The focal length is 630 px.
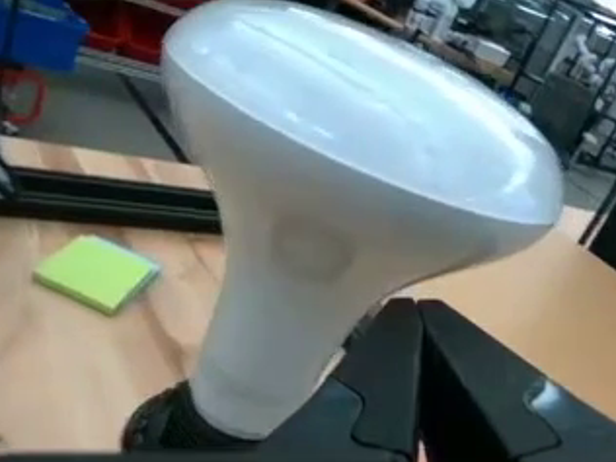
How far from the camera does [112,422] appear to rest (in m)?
0.445

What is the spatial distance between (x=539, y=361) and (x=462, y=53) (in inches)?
116.60

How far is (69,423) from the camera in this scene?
1.413 ft

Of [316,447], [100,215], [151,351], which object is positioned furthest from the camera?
[100,215]

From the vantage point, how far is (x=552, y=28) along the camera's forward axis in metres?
5.181

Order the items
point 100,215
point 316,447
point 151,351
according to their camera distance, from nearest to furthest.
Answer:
point 316,447 < point 151,351 < point 100,215

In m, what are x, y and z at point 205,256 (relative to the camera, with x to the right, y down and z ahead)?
(-0.107, 0.026, 0.679)

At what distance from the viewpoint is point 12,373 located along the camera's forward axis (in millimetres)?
450

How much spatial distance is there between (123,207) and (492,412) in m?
0.645

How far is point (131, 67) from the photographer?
131.78 inches

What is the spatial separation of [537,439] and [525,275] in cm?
100.0

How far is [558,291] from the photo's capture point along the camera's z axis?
3.284 ft

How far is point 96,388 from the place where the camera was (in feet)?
1.528

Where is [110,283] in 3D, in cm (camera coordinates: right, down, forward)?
(-17.2, 4.6, 56.7)

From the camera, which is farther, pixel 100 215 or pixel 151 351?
pixel 100 215

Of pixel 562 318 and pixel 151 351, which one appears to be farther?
pixel 562 318

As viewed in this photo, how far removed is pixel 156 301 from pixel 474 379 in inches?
21.02

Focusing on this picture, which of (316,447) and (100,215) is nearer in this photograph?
(316,447)

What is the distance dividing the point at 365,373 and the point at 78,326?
1.579 ft

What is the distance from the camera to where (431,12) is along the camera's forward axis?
3309mm

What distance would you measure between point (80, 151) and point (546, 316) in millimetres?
660

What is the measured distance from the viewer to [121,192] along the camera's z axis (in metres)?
0.700

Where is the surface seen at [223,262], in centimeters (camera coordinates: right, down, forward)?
(-8.9, 3.3, 68.5)
